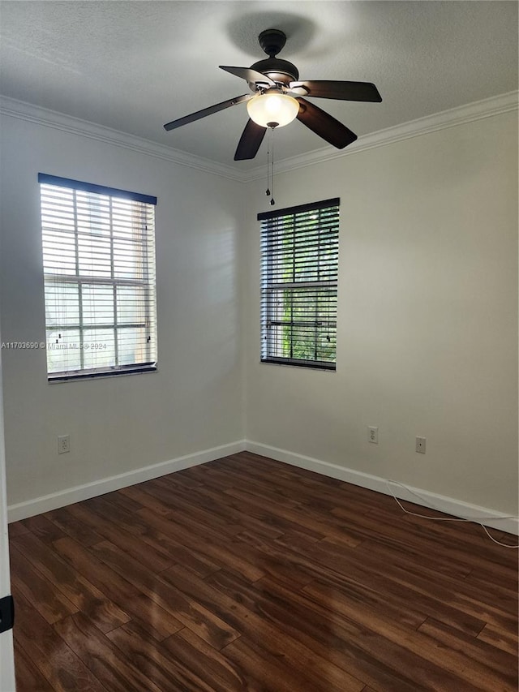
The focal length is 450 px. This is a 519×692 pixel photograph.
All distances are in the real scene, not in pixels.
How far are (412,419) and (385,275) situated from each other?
105cm

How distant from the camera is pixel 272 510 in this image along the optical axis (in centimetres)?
305

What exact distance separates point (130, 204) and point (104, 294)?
71 centimetres

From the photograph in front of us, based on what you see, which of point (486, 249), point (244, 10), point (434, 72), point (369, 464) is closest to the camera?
point (244, 10)

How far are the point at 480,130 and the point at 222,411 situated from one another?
9.57 ft

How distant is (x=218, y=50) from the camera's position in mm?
2160

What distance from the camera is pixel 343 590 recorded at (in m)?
2.19

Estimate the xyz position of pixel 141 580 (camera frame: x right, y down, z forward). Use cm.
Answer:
(-59, 118, 227)

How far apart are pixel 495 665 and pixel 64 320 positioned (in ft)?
9.67

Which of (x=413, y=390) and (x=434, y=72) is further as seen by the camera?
(x=413, y=390)

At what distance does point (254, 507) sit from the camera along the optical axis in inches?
122

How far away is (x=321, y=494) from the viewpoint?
3.32m

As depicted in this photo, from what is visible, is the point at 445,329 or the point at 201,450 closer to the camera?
the point at 445,329

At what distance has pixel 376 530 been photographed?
279 centimetres

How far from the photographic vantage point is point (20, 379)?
2.88 meters

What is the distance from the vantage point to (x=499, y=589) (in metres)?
2.21

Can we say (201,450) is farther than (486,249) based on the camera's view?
Yes

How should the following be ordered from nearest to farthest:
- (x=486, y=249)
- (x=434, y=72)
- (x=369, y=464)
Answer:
(x=434, y=72)
(x=486, y=249)
(x=369, y=464)

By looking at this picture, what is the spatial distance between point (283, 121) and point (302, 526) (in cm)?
229

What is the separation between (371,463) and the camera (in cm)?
343

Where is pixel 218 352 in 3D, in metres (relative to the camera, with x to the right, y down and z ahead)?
(-0.37, 0.06, 4.09)

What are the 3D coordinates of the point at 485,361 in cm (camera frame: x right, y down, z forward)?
(141, 10, 283)

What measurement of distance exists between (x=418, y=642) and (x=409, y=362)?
1.76m
